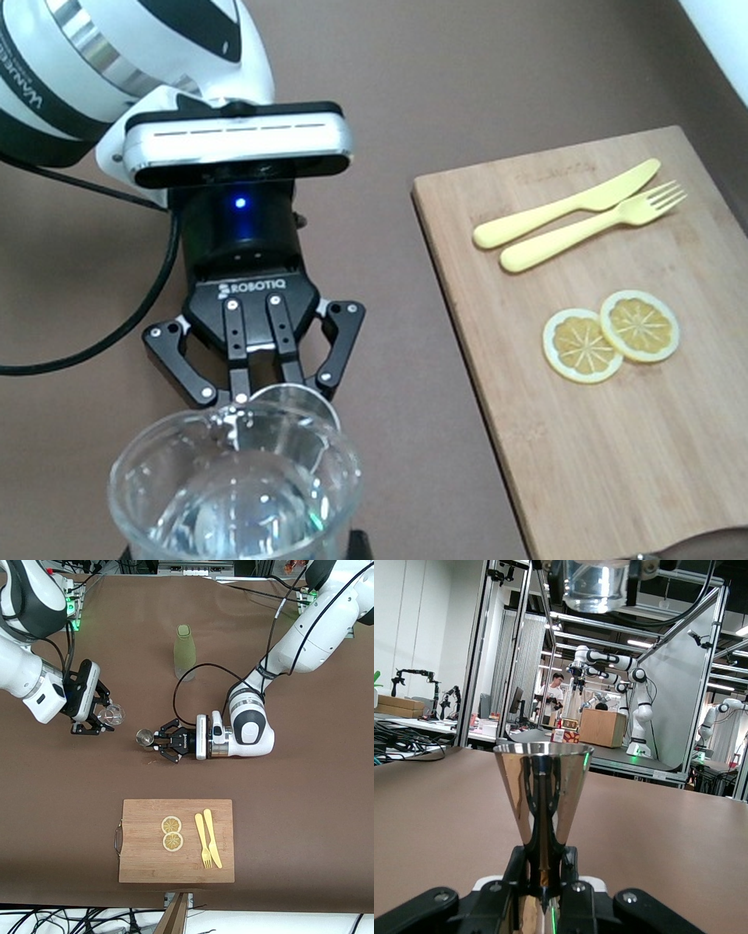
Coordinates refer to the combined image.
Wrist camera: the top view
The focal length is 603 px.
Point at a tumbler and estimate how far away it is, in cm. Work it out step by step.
Pixel: (238, 543)
Edges: (132, 556), (346, 556)
Size in the image = 346 − 132 = 214 px
Actual size ≈ 4.7 cm
Distance from the camera = focal length × actual size ÷ size in the image = 603 × 4.7 ÷ 214 = 13.2 cm
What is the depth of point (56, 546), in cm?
43.7
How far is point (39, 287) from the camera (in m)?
0.53
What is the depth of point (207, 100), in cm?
29.4
